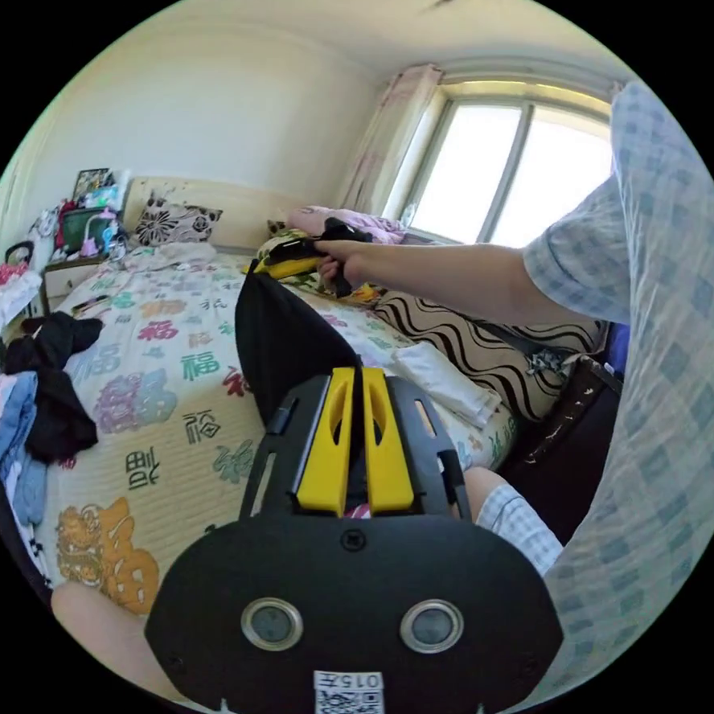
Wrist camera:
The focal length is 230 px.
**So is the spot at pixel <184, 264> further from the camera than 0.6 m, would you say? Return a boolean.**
True

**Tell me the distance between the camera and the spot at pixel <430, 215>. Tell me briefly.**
Roughly 1.58 m.

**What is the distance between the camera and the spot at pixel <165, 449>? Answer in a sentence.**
It's roughly 0.27 m from the lens.

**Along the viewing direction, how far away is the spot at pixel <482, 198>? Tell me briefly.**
1.26 m from the camera.

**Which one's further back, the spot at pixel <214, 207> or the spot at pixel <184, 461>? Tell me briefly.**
The spot at pixel <214, 207>, by depth.

